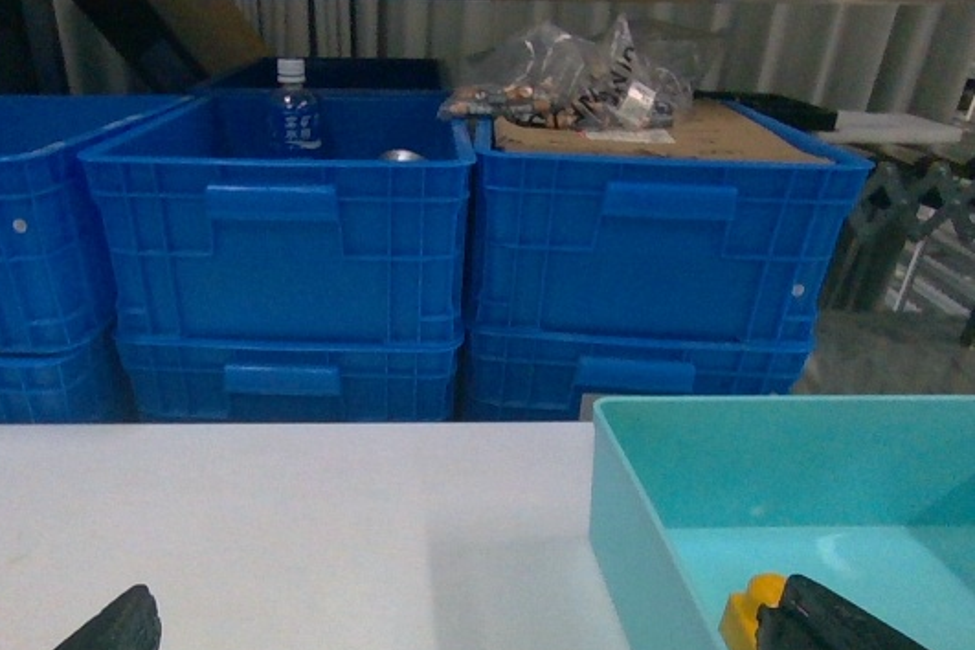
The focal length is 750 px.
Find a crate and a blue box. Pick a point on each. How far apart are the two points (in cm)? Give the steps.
Crate: pixel (237, 243), depth: about 60.9 cm
Blue box: pixel (614, 245), depth: about 63.9 cm
Gap in the image plane: about 31.7 cm
Depth gap = 63.9 - 60.9 = 3.0 cm
Total distance = sqrt(gap in the image plane^2 + depth gap^2) = sqrt(31.7^2 + 3.0^2) = 31.8 cm
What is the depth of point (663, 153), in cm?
70.6
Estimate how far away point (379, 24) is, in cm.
190.0
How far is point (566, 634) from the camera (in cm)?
42.5
